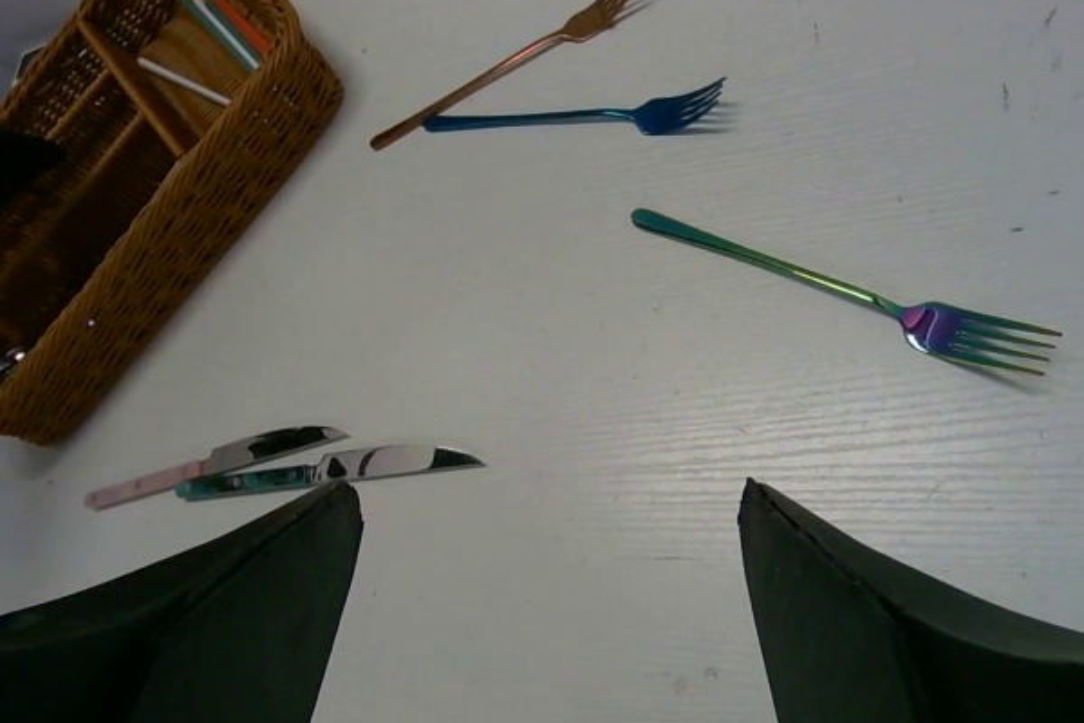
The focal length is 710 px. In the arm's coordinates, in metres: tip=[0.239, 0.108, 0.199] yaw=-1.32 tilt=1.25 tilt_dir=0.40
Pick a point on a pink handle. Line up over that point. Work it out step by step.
Pink handle: at (158, 481)
Spot straight below the gripper: (742, 585)
Error right in the image ~ -0.395 m
Error up in the image ~ 0.083 m
Image right, in the arm's axes = (cos(yaw), sin(yaw)) = (cos(-1.32), sin(-1.32)) = (0.248, -0.969)
Image up, in the arm's axes = (-sin(yaw), cos(yaw)) = (0.969, 0.248)
Move = error right * image right + error up * image up = -0.395 * (0.248, -0.969) + 0.083 * (0.969, 0.248) = (-0.018, 0.403) m
Target = tip + move = (0.239, 0.108) + (-0.018, 0.403) = (0.221, 0.511) m
Length of the move = sqrt((-0.018)**2 + 0.403**2) = 0.403 m
Lined up before moving (within 0.02 m)? 0.403 >= 0.02, so no
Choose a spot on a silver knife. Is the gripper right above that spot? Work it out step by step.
Silver knife: at (391, 461)
Spot straight below the gripper: (742, 585)
Error right in the image ~ -0.195 m
Error up in the image ~ 0.076 m
Image right, in the arm's axes = (cos(yaw), sin(yaw)) = (cos(-1.32), sin(-1.32)) = (0.248, -0.969)
Image up, in the arm's axes = (-sin(yaw), cos(yaw)) = (0.969, 0.248)
Move = error right * image right + error up * image up = -0.195 * (0.248, -0.969) + 0.076 * (0.969, 0.248) = (0.025, 0.208) m
Target = tip + move = (0.239, 0.108) + (0.025, 0.208) = (0.264, 0.316) m
Length of the move = sqrt(0.025**2 + 0.208**2) = 0.209 m
Lined up (within 0.02 m)? 0.209 >= 0.02, so no
